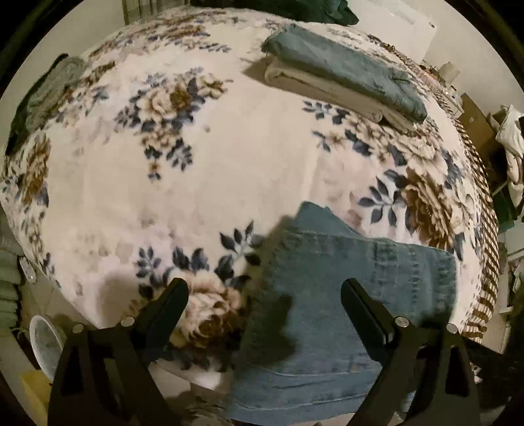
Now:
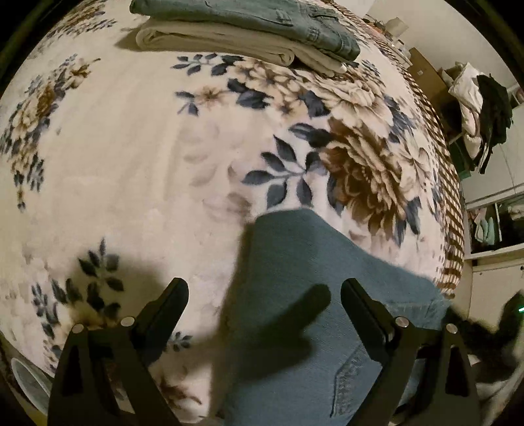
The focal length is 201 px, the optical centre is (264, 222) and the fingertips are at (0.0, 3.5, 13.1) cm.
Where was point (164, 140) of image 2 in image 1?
[308, 164]
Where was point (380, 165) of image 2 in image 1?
[438, 205]
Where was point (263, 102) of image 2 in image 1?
[368, 151]
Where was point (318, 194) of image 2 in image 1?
[400, 220]
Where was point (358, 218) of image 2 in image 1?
[423, 240]
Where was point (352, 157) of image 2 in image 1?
[420, 197]
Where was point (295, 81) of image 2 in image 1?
[385, 137]
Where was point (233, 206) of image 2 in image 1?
[351, 218]
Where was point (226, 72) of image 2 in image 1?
[342, 122]
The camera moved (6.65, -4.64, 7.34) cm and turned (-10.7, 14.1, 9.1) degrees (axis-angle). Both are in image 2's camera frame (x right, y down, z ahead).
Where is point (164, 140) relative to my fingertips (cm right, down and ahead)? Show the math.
In image 1: (308, 164)
Lens distortion: too large to triangulate
Depth by eye ≈ 14.5 cm
Right of the camera ≈ -8.5 cm
Down from the camera ≈ -7.0 cm
From the fingertips = (right, down, depth) − fingertips = (-8.5, -7.0, 14.5) − (0.0, 3.5, 13.1) = (-8.5, -10.5, 1.4) cm
Between the fingers? no
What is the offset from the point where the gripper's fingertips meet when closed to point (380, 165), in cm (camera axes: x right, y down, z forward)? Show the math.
In image 1: (438, 205)
Lens distortion: too large to triangulate
Depth by eye ≈ 21.2 cm
Right of the camera ≈ 14.4 cm
Down from the camera ≈ -7.1 cm
From the fingertips = (right, down, depth) − fingertips = (14.4, -7.1, 21.2) − (0.0, 3.5, 13.1) = (14.4, -10.6, 8.1) cm
Between the fingers? no
